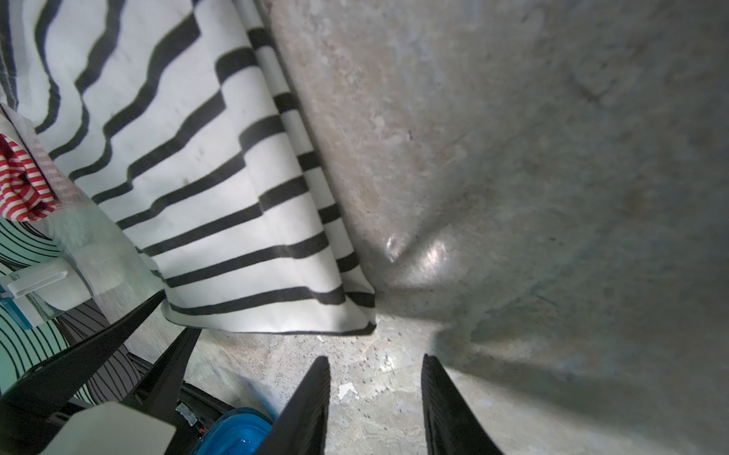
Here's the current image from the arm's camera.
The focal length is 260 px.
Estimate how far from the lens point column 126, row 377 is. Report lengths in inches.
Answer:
Roughly 21.1 in.
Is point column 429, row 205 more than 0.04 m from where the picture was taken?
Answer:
Yes
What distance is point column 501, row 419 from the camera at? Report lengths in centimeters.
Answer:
The camera is 9.5 cm from point column 501, row 419.
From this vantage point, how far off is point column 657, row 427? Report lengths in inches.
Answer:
2.7 in or so.
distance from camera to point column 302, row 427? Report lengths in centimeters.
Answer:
Roughly 6.3 cm from the viewpoint.
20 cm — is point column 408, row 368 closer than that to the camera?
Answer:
Yes
